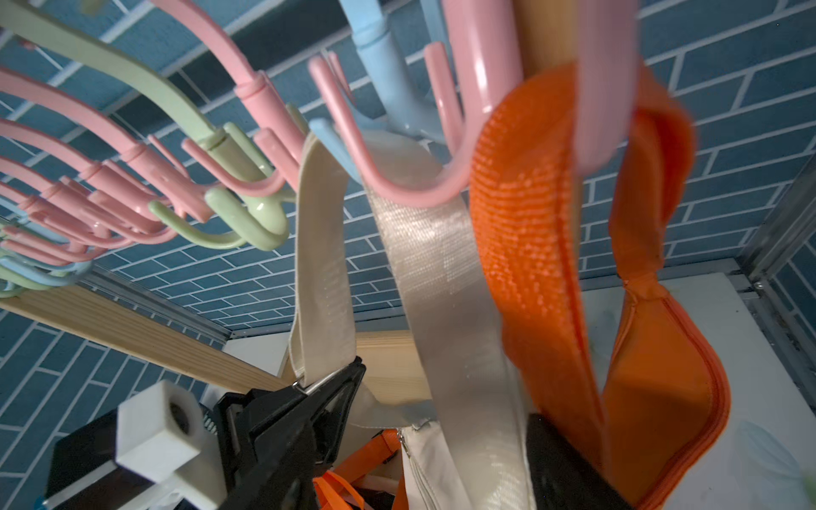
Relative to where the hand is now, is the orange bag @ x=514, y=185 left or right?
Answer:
right
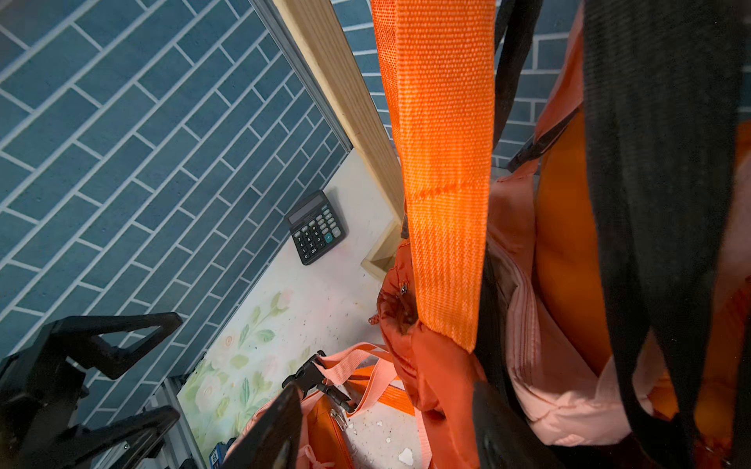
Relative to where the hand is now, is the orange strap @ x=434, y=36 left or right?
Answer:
right
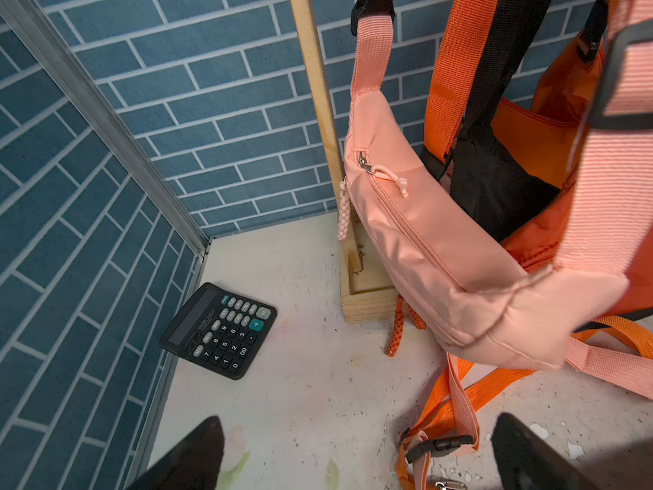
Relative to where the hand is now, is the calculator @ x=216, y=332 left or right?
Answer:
left
